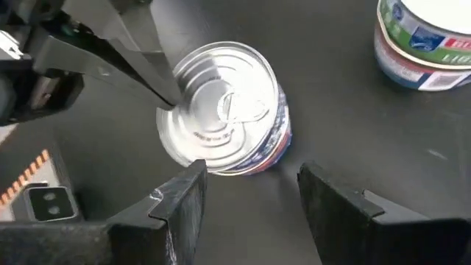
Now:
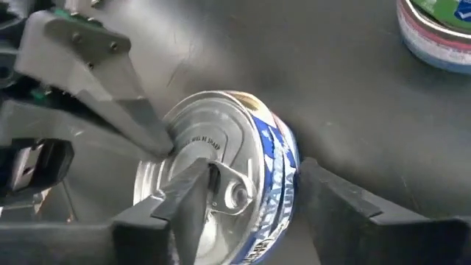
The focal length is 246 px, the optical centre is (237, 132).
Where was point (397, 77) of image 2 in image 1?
[365, 83]
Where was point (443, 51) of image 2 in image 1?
[398, 68]
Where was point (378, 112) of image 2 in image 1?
[348, 106]
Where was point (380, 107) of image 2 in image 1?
[350, 103]
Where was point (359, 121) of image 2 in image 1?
[333, 111]
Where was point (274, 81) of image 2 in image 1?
hidden
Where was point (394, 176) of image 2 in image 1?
[352, 154]
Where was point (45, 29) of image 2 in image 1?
out of view
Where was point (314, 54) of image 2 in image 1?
[307, 54]
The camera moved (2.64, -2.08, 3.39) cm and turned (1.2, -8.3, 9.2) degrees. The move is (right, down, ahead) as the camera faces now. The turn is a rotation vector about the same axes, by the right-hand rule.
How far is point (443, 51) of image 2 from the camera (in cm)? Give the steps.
Same point in image 1: (398, 68)
Lens distortion: small
Corrected for the turn = (398, 68) rotated by (-1.2, 8.3, -9.2) degrees = (439, 36)
Shift in y = 36 − 51 = -15 px
Pixels from centre = 36 − 132 = -96 px
Depth = (focal length × move down − pixels from centre × move ahead) ÷ shift = (246 × (-2.08) − (-96) × 3.39) ÷ (-15) = (-511.68 − (-325.44)) ÷ (-15) = -186.24 ÷ (-15) = 12.4 cm
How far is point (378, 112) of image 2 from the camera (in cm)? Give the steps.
Same point in image 1: (348, 106)
Lens distortion: small
Corrected for the turn = (348, 106) rotated by (-1.2, 8.3, -9.2) degrees = (388, 88)
Shift in y = 88 − 112 = -24 px
Pixels from centre = 88 − 132 = -44 px
Depth = (focal length × move down − pixels from centre × move ahead) ÷ shift = (246 × (-2.08) − (-44) × 3.39) ÷ (-24) = (-511.68 − (-149.16)) ÷ (-24) = -362.52 ÷ (-24) = 15.1 cm
